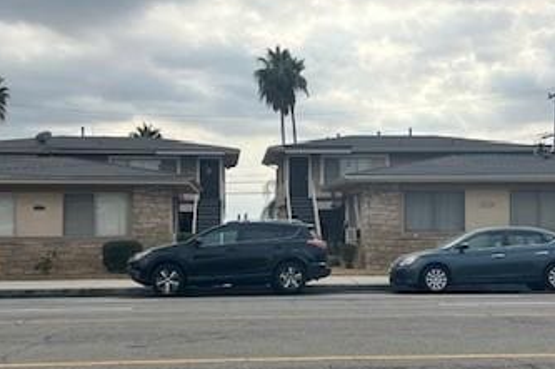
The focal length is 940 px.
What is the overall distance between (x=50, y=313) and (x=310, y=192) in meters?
27.0

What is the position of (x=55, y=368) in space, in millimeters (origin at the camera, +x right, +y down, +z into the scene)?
(-2136, 1769, 9069)

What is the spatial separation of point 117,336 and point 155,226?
52.7ft

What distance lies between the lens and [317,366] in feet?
29.2

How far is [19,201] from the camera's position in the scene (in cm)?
2735

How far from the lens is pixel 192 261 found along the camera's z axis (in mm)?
19583

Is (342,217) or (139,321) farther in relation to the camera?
(342,217)

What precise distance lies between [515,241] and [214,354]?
11607 millimetres

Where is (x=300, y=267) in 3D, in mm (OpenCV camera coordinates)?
(497, 1769, 19826)

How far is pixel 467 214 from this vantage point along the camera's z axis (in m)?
27.1

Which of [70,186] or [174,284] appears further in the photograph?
[70,186]

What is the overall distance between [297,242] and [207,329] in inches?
313

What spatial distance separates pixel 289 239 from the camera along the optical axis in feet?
65.6

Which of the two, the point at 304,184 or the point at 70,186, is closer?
the point at 70,186

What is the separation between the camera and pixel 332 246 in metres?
35.9

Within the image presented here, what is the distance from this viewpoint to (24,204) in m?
27.3

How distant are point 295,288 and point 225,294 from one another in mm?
1539

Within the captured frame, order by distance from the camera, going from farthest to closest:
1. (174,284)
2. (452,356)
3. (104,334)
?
(174,284) > (104,334) > (452,356)

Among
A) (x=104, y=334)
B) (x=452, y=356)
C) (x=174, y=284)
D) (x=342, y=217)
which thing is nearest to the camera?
(x=452, y=356)

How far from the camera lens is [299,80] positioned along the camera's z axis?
194ft

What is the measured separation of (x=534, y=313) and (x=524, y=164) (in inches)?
590

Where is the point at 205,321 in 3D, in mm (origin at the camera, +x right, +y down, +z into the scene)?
(-1018, 1945, 13325)

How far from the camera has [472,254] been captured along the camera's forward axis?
64.2 ft
